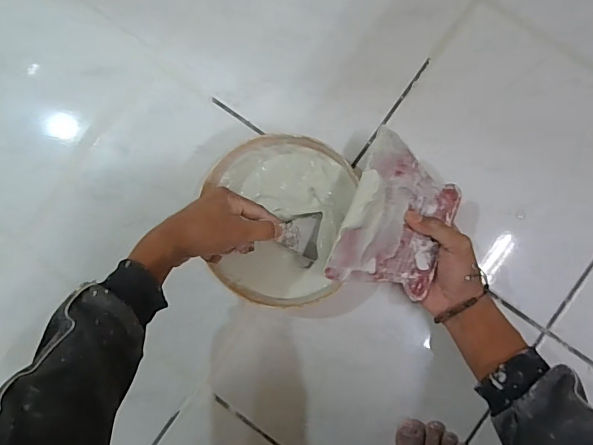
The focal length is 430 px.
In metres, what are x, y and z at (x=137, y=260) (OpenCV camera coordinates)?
(-0.143, 0.034, 0.390)

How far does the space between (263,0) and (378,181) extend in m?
0.306

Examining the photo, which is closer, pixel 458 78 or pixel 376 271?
pixel 376 271

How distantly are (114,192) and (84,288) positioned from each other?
0.731 feet

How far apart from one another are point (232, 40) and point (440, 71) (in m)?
0.272

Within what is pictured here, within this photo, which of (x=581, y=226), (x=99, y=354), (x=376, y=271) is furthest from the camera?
(x=581, y=226)

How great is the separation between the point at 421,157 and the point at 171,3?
1.272ft

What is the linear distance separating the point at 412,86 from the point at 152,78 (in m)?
0.340

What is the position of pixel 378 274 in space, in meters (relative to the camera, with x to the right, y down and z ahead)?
(0.086, 0.054, 0.453)

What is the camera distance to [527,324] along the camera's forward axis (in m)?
0.515

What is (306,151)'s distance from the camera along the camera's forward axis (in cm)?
54.5

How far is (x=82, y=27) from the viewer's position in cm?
59.1

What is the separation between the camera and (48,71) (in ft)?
1.939

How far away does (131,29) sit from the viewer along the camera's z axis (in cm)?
58.2

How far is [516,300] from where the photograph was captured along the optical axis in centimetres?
51.7

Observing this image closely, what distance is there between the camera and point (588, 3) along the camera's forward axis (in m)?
0.540

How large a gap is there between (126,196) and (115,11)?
0.256 meters

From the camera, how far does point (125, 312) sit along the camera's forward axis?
1.203ft

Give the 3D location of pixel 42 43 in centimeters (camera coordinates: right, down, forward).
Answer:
(-34.9, -24.7, 59.5)

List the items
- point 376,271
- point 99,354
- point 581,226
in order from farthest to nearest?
point 581,226
point 376,271
point 99,354

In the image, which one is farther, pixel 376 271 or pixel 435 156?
pixel 435 156

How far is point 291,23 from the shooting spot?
0.567 m

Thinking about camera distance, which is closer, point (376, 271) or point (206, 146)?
point (376, 271)
